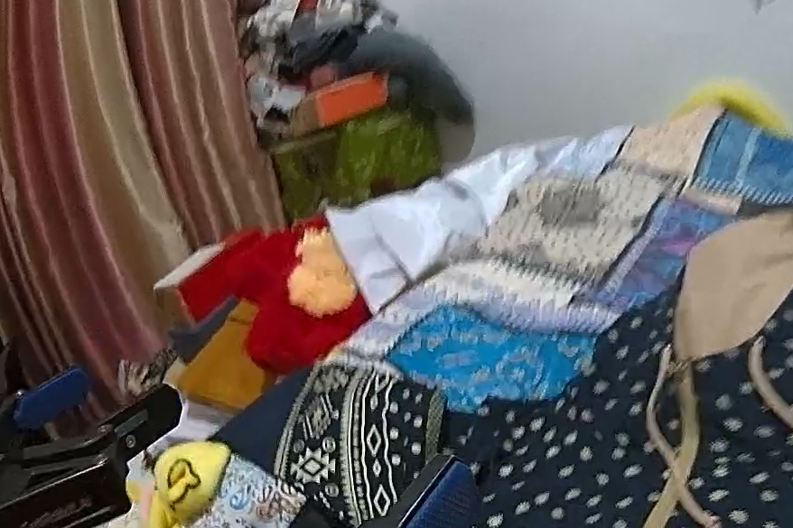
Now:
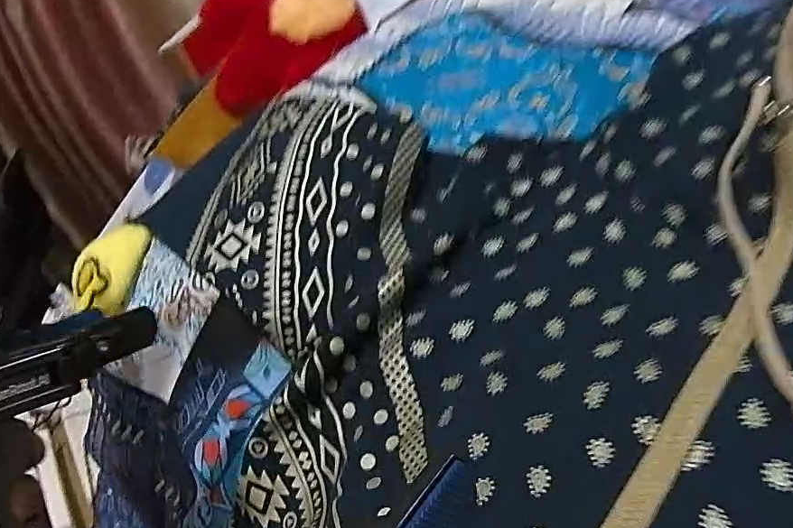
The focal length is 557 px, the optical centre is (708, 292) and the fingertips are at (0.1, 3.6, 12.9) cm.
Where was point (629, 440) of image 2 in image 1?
out of view
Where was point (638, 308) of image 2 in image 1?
[608, 494]
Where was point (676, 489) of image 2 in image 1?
out of view
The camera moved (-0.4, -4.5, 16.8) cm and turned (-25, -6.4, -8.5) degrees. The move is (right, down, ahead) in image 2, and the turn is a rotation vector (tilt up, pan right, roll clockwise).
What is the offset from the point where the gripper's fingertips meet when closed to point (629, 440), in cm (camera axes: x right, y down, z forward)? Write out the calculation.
Match in image 1: out of view, so can't triangulate
Depth by eye ≈ 20.0 cm
Right of the camera ≈ -2.9 cm
Down from the camera ≈ 5.5 cm
Offset = (right, down, depth) − fingertips = (-2.9, 5.5, 20.0) − (0.1, 3.6, 12.9) = (-3.0, 1.9, 7.1) cm
Between the fingers? no
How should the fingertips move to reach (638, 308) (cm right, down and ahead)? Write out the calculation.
Match in image 1: (608, 494)
Lens distortion: too large to triangulate
Depth by eye ≈ 25.2 cm
Right of the camera = (x − centre x) × depth ÷ focal length = (638 − 708) × 25.2 ÷ 557 = -3.2 cm
Down from the camera = (y − centre y) × depth ÷ focal length = (308 − 292) × 25.2 ÷ 557 = 0.7 cm
Offset = (right, down, depth) − fingertips = (-3.2, 0.7, 25.2) − (0.1, 3.6, 12.9) = (-3.3, -2.9, 12.3) cm
Between the fingers? no
